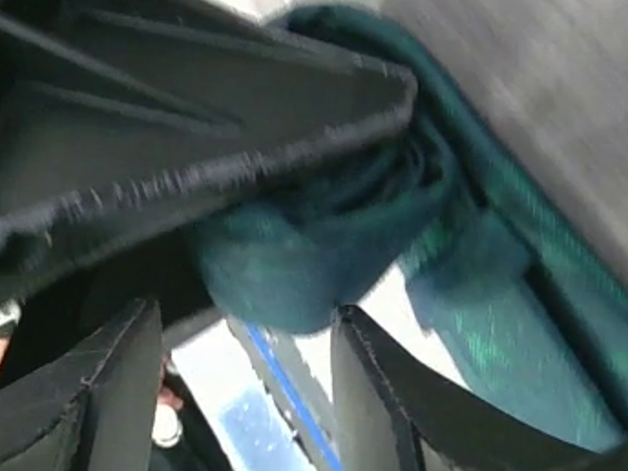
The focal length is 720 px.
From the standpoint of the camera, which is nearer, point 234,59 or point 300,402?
point 234,59

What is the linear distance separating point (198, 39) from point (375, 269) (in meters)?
0.060

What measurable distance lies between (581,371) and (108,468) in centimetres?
9.3

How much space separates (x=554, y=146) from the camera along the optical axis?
4.96 inches

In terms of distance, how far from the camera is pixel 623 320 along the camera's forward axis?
0.128 m

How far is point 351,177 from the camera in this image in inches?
5.65

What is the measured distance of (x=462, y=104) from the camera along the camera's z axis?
139mm

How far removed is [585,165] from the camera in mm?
122

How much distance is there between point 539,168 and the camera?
0.132 metres

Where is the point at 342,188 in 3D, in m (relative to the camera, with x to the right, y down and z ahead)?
(0.005, -0.009, 0.143)

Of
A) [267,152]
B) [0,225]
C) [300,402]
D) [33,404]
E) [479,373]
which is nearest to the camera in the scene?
[33,404]

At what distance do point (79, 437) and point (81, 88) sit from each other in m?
0.079

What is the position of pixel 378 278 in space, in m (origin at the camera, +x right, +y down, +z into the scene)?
(0.014, 0.009, 0.157)

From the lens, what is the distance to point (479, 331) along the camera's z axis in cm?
15.9

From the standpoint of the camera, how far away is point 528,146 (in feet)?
0.431

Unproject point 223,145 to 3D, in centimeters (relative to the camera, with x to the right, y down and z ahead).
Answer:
(-1.7, -1.7, 13.2)

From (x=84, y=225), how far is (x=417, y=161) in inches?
2.62

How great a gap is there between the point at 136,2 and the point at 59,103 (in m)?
0.027

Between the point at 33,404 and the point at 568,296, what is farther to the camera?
the point at 568,296

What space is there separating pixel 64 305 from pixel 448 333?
0.090 meters

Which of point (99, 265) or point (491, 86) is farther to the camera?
point (99, 265)

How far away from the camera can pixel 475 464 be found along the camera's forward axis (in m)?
0.066

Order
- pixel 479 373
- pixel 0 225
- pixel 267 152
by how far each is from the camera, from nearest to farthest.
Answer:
pixel 0 225
pixel 267 152
pixel 479 373
